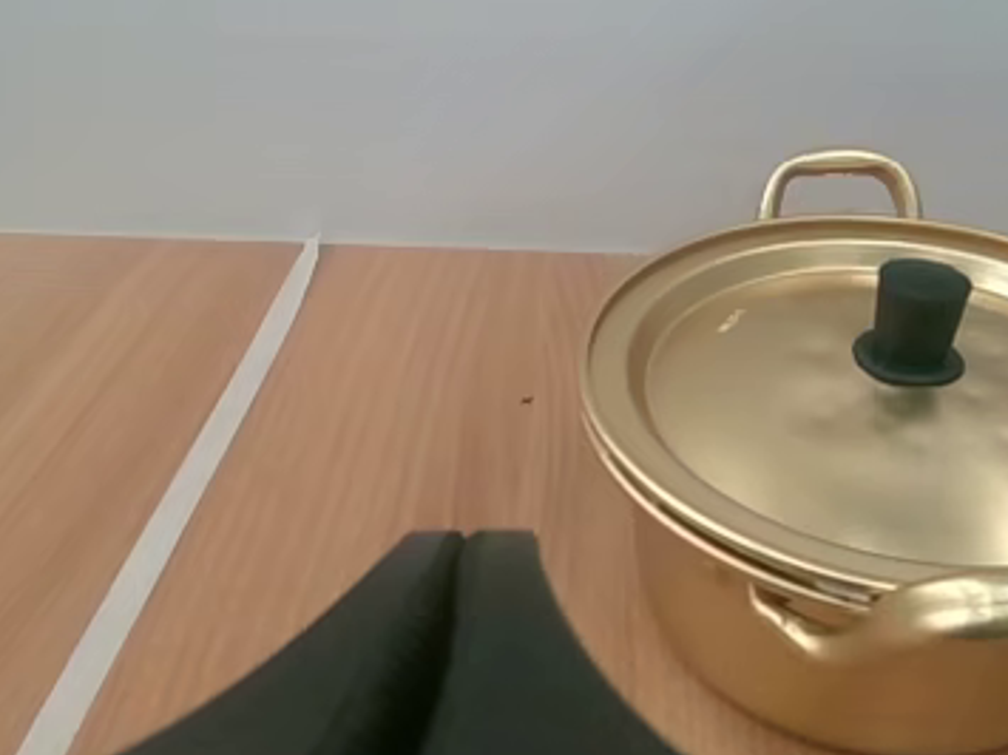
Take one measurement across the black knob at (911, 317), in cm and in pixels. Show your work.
Real size ≈ 3.1 cm
Opposite edges: (903, 383), (920, 259)
Size in the image = √((920 - 903)² + (383 - 259)²) = 125 px
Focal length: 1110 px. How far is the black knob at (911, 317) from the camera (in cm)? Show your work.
Distance = focal length × real size / size in the image = 1110 × 3.1 / 125 = 27.5 cm
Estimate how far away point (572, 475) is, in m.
0.367
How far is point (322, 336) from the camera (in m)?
0.442
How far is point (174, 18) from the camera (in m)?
0.455
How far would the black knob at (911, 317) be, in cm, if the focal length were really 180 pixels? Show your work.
Distance = focal length × real size / size in the image = 180 × 3.1 / 125 = 4.5 cm
